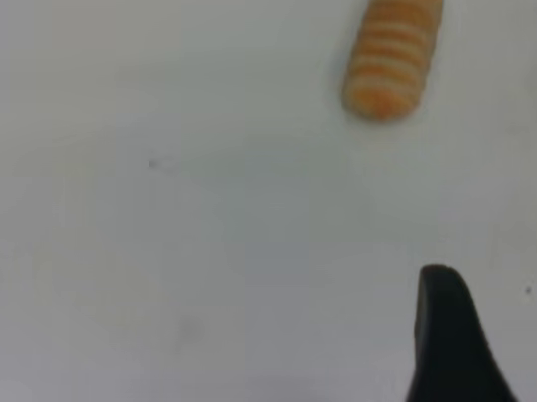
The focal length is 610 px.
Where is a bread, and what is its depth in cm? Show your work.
Location: (393, 44)
Opposite edges: (357, 35), (432, 55)
Size in pixels = sqrt((432 - 357)**2 + (55 - 35)**2) = 78 px
Actual size ~ 6.4 cm
Distance = focal length * actual size / size in pixels = 610 * 6.4 / 78 = 50.1 cm
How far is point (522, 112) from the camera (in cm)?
51.4
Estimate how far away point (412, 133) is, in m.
0.502
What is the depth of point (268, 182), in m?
0.478
